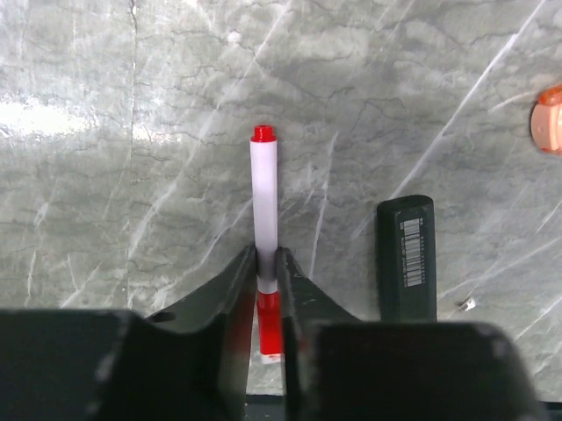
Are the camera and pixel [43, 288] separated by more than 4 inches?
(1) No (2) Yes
2
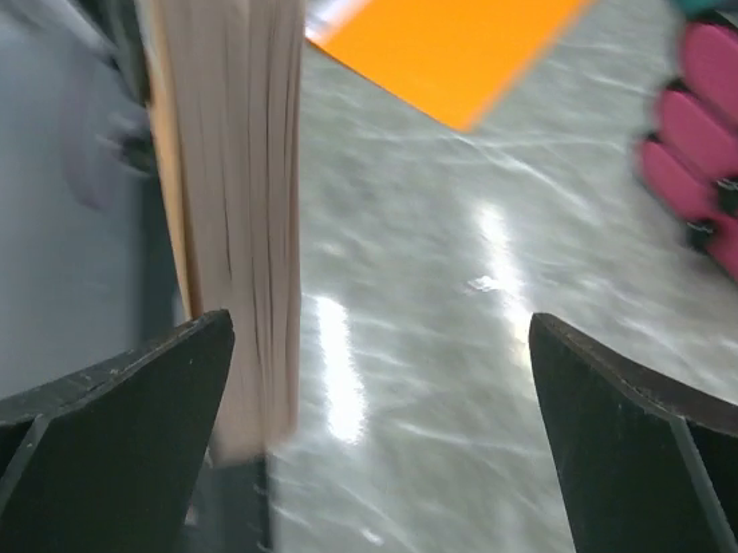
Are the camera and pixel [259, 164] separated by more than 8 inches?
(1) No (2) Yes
1
